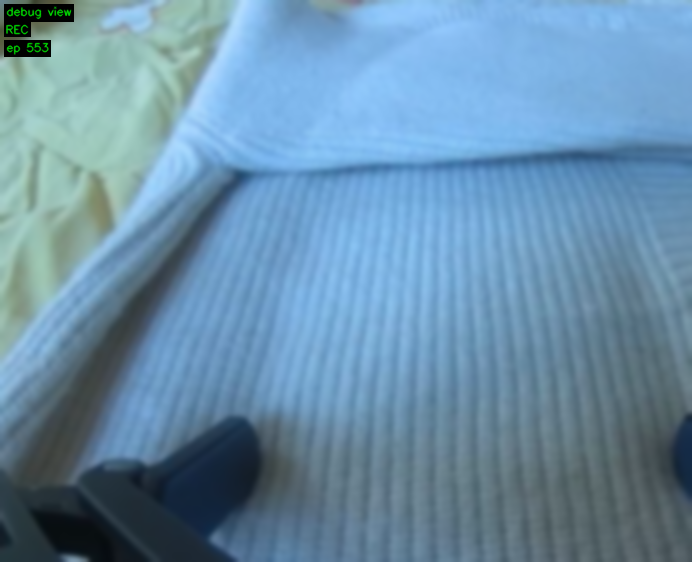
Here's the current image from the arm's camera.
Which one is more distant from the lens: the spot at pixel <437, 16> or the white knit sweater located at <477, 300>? The spot at pixel <437, 16>.
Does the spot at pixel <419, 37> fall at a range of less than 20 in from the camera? Yes.
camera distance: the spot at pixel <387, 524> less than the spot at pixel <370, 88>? Yes.
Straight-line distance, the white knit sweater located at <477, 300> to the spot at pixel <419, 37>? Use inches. 7.6 in.
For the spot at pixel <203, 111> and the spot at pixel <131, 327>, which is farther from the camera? The spot at pixel <203, 111>.
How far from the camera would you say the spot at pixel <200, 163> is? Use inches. 8.9 in.
